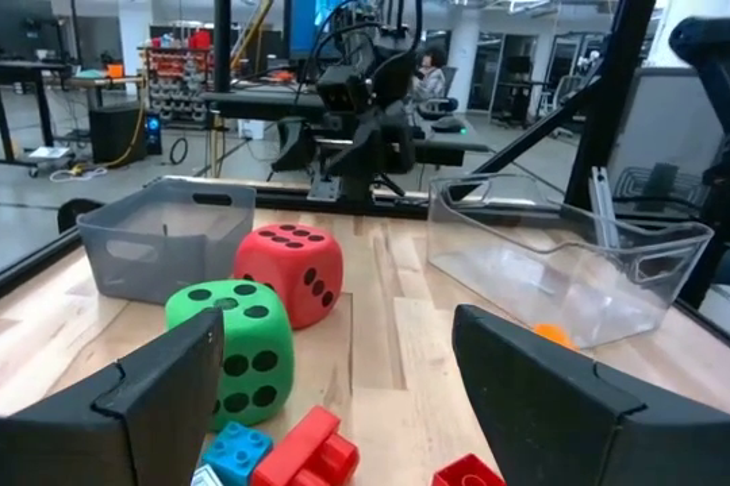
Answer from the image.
From the camera's viewpoint, is the green die to the left of the gripper?
A. Yes
B. No

A

In the frame, is the blue brick at [239, 447] right or left of the jaws?
A. right
B. left

B

would the gripper's fingertips end up beyond the green die after going 3.4 inches forward?
A. Yes
B. No

B

